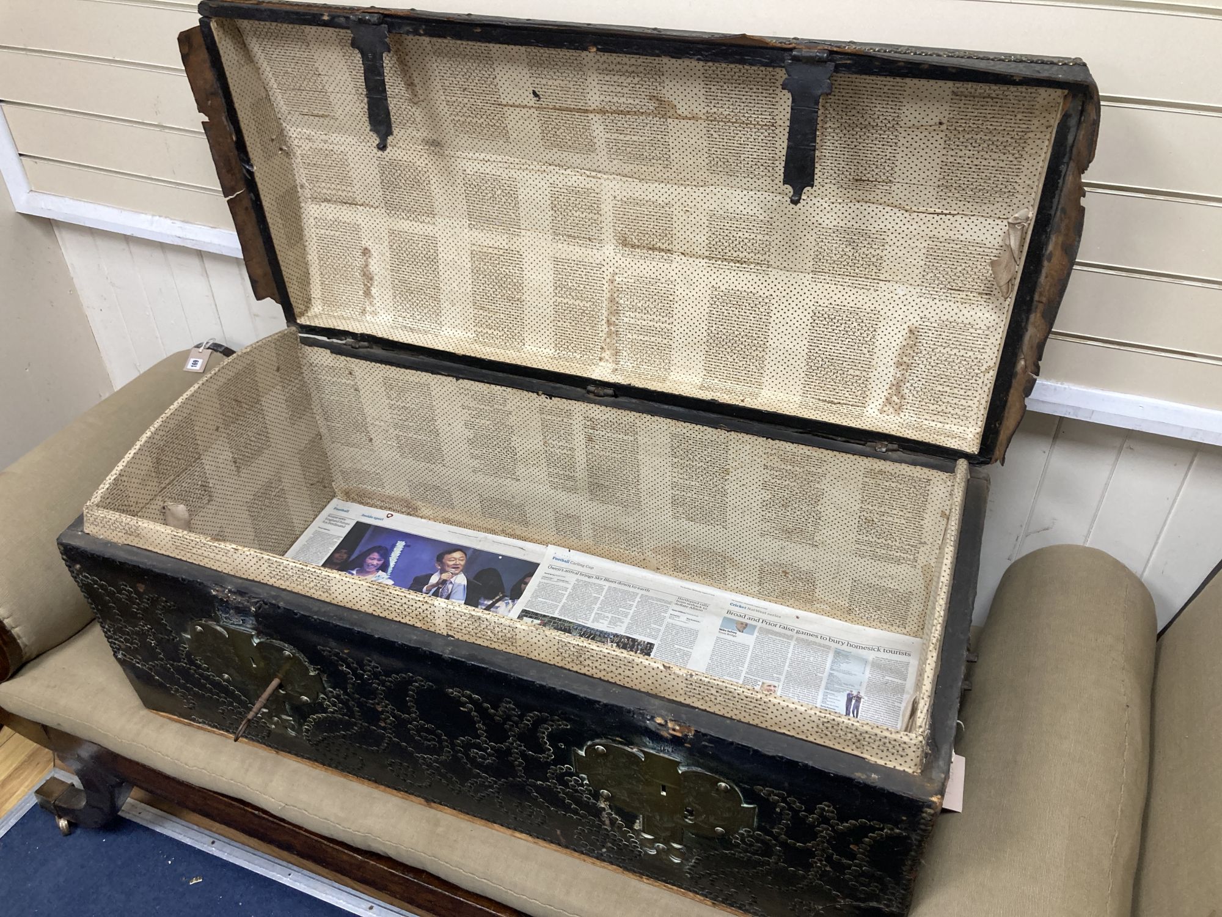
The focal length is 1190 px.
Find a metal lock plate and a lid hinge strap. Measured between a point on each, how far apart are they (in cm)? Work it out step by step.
Metal lock plate: at (663, 796), depth: about 129.3 cm
Lid hinge strap: at (804, 116), depth: about 130.3 cm
Offset in the image plane: about 75.5 cm
Depth offset = 130.3 - 129.3 = 1.0 cm
Total distance = sqrt(offset in the image plane^2 + depth offset^2) = sqrt(75.5^2 + 1.0^2) = 75.5 cm
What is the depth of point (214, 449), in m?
1.70
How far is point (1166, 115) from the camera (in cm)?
137.3
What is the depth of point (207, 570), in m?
1.40
